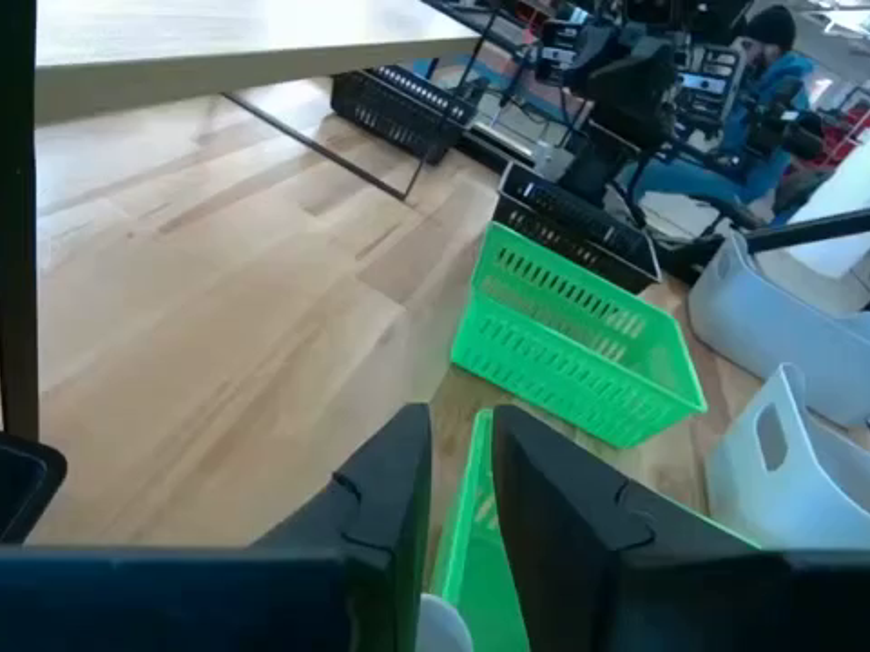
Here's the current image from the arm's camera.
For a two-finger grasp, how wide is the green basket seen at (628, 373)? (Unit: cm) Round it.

about 15 cm

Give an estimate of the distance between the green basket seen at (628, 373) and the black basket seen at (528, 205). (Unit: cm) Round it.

about 29 cm

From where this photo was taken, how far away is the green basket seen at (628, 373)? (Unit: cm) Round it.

about 33 cm

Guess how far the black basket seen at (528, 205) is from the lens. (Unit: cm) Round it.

about 57 cm

